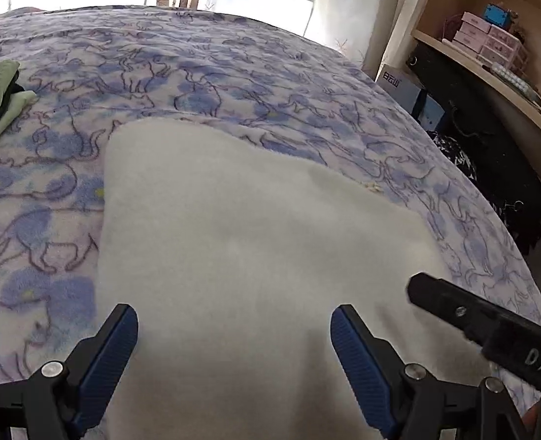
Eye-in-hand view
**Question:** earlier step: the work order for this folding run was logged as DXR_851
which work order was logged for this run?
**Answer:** DXR_851

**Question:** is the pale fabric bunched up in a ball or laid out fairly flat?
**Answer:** it's laid out fairly flat.

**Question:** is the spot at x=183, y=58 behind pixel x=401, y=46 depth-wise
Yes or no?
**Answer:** No

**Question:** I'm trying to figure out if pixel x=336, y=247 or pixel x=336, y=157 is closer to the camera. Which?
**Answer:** Pixel x=336, y=247

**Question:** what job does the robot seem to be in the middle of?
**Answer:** it looks like it's folding or handling a piece of soft cloth on a patterned surface.

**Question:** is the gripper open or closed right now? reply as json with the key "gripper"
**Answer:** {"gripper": "open"}

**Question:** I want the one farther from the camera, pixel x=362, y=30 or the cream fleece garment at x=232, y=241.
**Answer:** Pixel x=362, y=30

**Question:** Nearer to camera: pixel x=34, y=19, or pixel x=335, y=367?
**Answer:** Pixel x=335, y=367

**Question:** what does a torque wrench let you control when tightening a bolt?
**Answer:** how much turning force you apply

